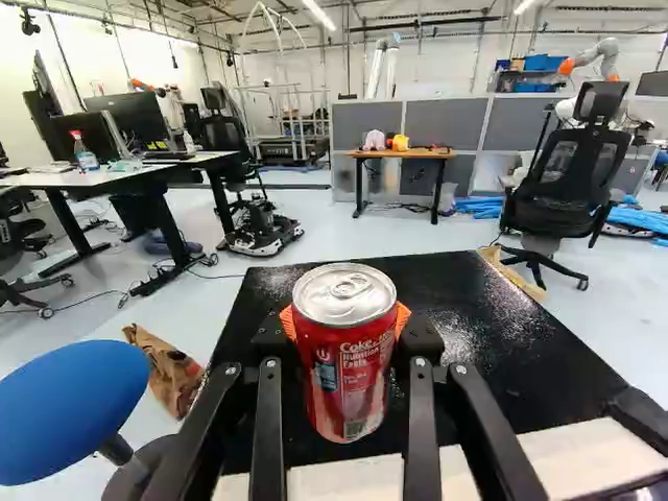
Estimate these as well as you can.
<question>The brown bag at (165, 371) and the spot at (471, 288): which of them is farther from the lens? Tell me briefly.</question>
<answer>The brown bag at (165, 371), I'd say.</answer>
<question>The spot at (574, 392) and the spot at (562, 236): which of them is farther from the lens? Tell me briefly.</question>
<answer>The spot at (562, 236), I'd say.</answer>
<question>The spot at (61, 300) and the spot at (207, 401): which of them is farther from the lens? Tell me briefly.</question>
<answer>The spot at (61, 300), I'd say.</answer>
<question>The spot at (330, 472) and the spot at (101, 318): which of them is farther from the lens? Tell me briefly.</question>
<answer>The spot at (101, 318), I'd say.</answer>
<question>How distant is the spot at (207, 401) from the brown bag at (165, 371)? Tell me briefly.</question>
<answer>Somewhere around 1.138 metres.</answer>
